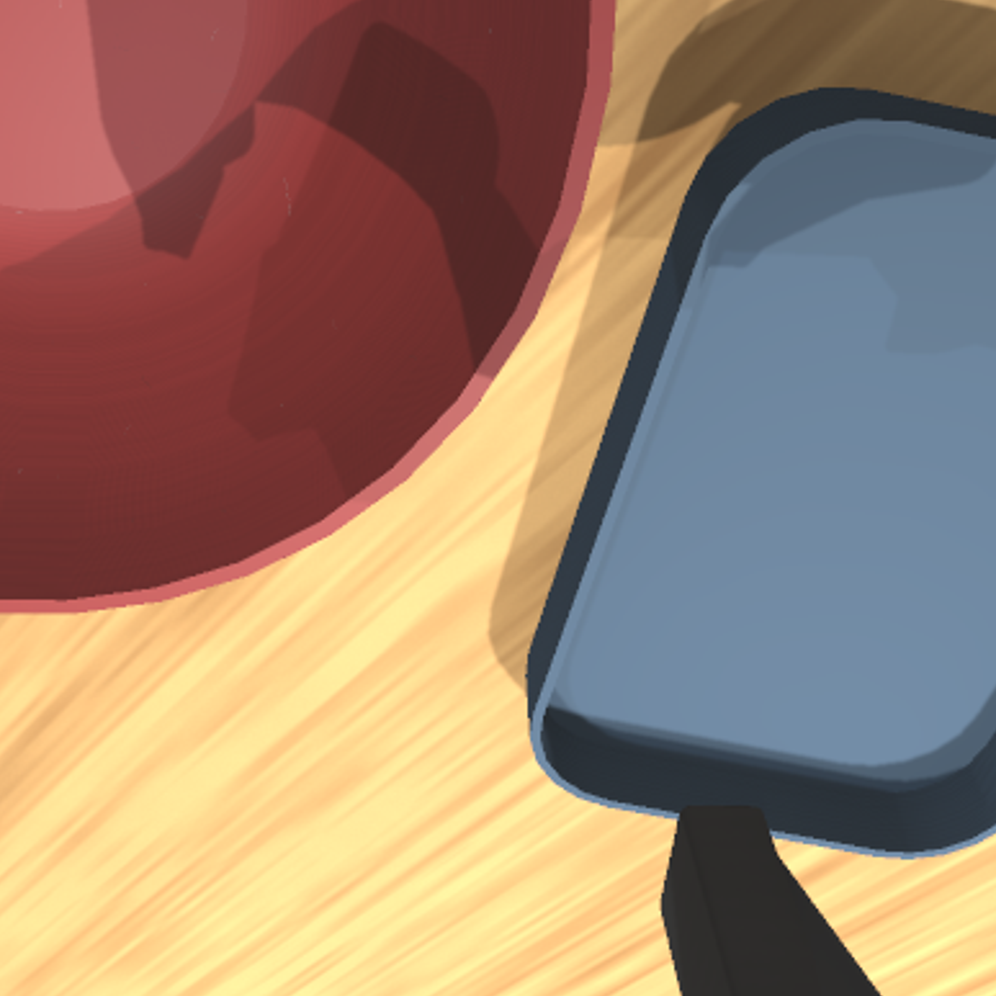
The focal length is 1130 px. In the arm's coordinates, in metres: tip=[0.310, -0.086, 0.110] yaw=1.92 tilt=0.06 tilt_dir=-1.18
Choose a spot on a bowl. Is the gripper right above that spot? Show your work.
Bowl: at (52, 191)
Going straight down, the gripper lands at: (365, 383)
Offset right in the image ≈ -0.058 m
Offset up in the image ≈ 0.040 m
Image right, in the arm's axes = (cos(yaw), sin(yaw)) = (cos(1.92), sin(1.92)) = (-0.342, 0.940)
Image up, in the arm's axes = (-sin(yaw), cos(yaw)) = (-0.940, -0.342)
Move = offset right * image right + offset up * image up = -0.058 * (-0.342, 0.940) + 0.040 * (-0.940, -0.342) = (-0.018, -0.068) m
Target = tip + move = (0.310, -0.086) + (-0.018, -0.068) = (0.292, -0.154) m
Distance to move = sqrt((-0.018)^2 + (-0.068)^2) = 0.070 m
Lined up (within 0.02 m)? 0.070 >= 0.02, so no
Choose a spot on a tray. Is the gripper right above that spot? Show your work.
Tray: at (878, 477)
Going straight down, the gripper lands at: (365, 383)
Offset right in the image ≈ 0.104 m
Offset up in the image ≈ -0.015 m
Image right, in the arm's axes = (cos(yaw), sin(yaw)) = (cos(1.92), sin(1.92)) = (-0.342, 0.940)
Image up, in the arm's axes = (-sin(yaw), cos(yaw)) = (-0.940, -0.342)
Move = offset right * image right + offset up * image up = 0.104 * (-0.342, 0.940) + (-0.015) * (-0.940, -0.342) = (-0.021, 0.103) m
Target = tip + move = (0.310, -0.086) + (-0.021, 0.103) = (0.289, 0.017) m
Distance to move = sqrt((-0.021)^2 + 0.103^2) = 0.105 m
Lined up (within 0.02 m)? 0.105 >= 0.02, so no
